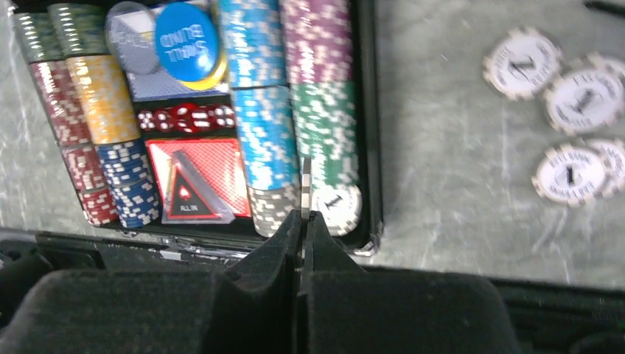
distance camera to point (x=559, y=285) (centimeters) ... 22.7
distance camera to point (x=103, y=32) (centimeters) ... 24.3
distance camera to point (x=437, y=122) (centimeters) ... 21.8
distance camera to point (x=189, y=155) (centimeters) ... 26.2
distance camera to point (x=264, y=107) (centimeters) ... 20.7
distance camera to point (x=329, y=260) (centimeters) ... 8.5
